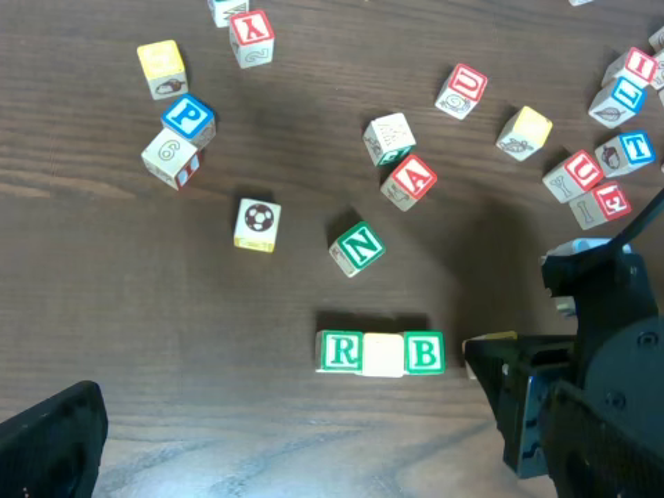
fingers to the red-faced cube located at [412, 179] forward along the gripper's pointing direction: 27.5 cm
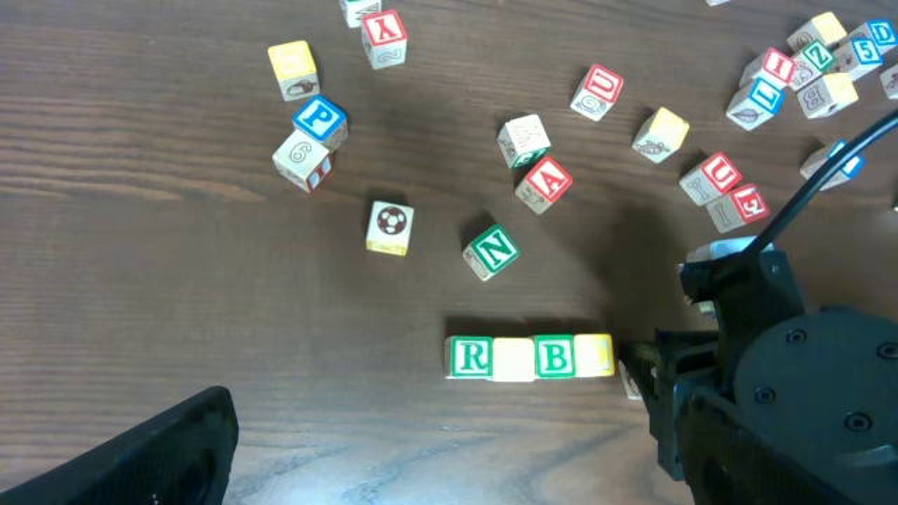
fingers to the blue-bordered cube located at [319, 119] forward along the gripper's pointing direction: 27.8 cm
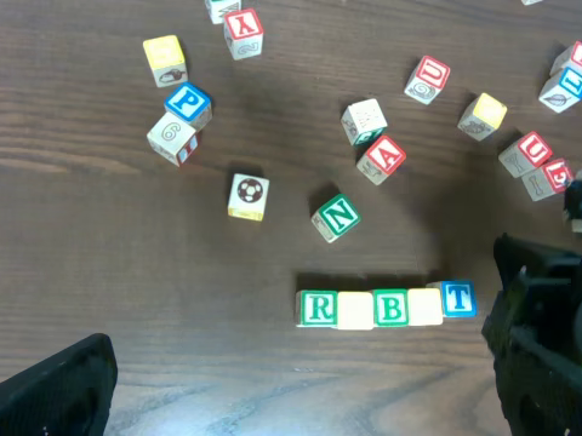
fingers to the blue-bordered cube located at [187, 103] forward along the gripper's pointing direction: 27.8 cm
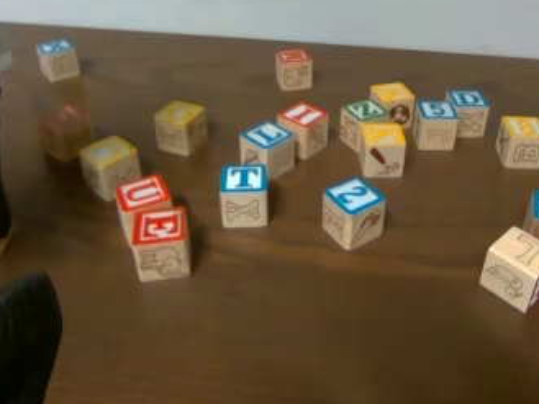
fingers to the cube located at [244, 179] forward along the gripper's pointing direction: 23.1 cm
